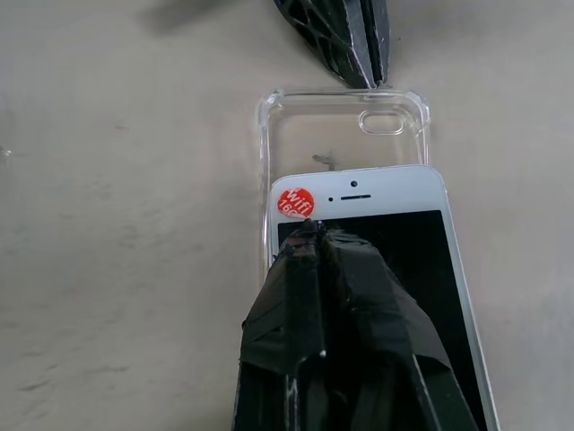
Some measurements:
So how far away from us is the white smartphone located at (377,192) in this picture? Measure in millimetres. Leave out the unit.
108

How far from the camera would you say the spot at (135,382) is? Measure in millimetres. Leave out the unit.
98

How far do you reckon the spot at (204,72) is from the spot at (531,365)? Measure in millimetres. Leave out the unit.
136

